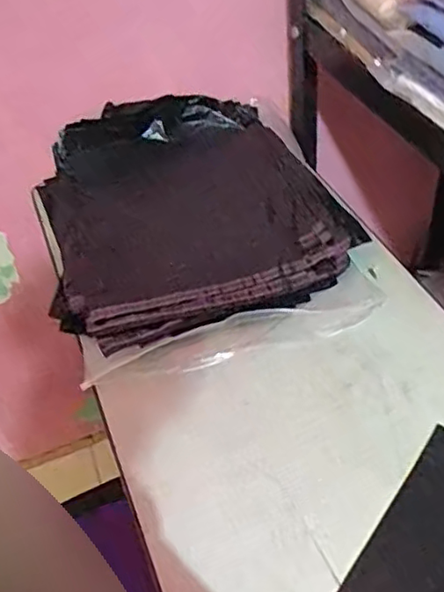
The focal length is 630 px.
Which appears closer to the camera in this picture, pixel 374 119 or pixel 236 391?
pixel 236 391

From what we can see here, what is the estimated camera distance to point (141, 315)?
81.5 centimetres

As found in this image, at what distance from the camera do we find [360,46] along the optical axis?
834mm

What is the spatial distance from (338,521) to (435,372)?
0.223 meters

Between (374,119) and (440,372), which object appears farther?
(374,119)

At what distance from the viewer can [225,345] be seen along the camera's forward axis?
789 mm

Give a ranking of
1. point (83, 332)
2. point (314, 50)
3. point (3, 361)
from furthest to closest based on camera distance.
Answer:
point (3, 361) → point (314, 50) → point (83, 332)

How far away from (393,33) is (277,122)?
39.2cm

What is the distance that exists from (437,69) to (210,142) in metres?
0.513

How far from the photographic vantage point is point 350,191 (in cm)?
130.9

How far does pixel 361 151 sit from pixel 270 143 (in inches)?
11.32

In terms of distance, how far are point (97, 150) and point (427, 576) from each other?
0.809m

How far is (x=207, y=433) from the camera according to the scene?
71.2cm

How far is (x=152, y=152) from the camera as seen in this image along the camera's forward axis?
111.4 cm

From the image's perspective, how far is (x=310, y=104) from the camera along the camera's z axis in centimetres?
109.6

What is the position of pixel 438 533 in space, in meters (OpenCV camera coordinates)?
(0.213, 0.234, 0.623)

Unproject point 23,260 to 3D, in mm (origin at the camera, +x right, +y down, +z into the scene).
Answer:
(-359, -64, 1155)

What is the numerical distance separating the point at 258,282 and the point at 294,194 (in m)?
0.183

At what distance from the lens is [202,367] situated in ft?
2.563

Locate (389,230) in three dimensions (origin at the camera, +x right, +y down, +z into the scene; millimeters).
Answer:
(377, -148, 1405)

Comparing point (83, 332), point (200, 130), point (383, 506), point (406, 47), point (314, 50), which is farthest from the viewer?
point (200, 130)

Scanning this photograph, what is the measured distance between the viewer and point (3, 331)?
123.2cm

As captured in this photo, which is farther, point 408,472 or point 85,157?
point 85,157
